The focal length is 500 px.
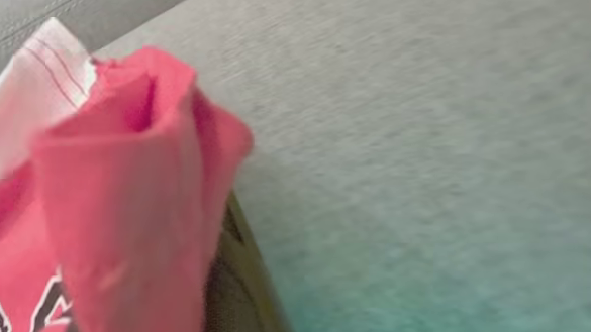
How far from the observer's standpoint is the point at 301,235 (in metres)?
0.134

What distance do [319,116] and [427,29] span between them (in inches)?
1.69

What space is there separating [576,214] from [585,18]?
59 millimetres

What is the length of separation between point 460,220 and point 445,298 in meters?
0.019

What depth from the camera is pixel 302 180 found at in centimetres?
14.4

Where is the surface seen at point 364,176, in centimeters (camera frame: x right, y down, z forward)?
(1.7, 0.2, 13.9)

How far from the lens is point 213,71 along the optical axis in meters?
0.183

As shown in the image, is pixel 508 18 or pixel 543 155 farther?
pixel 508 18

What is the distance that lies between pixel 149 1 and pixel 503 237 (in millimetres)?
285

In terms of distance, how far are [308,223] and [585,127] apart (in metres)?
0.067

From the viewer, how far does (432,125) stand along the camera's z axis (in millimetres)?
142

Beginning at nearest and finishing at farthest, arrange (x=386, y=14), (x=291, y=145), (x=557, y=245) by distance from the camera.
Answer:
(x=557, y=245), (x=291, y=145), (x=386, y=14)

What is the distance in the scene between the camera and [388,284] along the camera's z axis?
12.3 centimetres

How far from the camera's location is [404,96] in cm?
15.0

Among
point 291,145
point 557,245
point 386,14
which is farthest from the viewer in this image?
point 386,14

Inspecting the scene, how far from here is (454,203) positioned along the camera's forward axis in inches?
5.08

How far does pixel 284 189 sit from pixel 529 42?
7.7 cm

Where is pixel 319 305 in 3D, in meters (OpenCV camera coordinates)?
(0.005, 0.033, 0.124)

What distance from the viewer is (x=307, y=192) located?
14.1 cm

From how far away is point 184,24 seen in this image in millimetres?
214

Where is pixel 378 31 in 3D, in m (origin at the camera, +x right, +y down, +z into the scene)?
(0.026, -0.043, 0.168)

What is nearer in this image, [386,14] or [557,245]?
[557,245]
